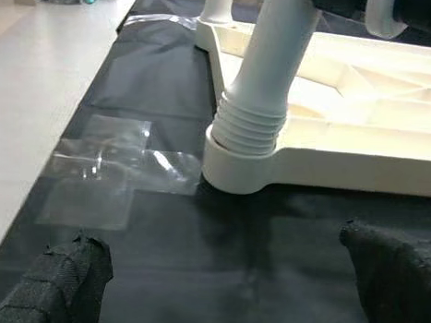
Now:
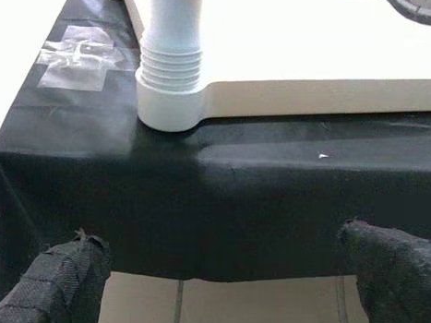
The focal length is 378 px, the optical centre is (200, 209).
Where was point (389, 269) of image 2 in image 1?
on the gripper
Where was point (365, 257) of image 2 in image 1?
on the gripper
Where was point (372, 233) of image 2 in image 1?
on the gripper
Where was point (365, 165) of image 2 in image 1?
out of view
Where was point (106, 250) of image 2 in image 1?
on the gripper
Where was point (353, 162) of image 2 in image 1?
out of view
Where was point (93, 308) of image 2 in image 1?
on the gripper
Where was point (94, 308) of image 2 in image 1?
on the gripper
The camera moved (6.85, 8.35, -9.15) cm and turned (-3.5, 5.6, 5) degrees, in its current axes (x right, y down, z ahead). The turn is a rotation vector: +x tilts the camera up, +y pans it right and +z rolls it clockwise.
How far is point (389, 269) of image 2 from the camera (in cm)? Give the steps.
Match in image 1: it moves with the camera, so can't triangulate
Estimated depth ~ 8.2 cm
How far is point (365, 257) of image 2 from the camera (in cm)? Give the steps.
Match in image 1: it moves with the camera, so can't triangulate
Estimated depth ~ 9.4 cm
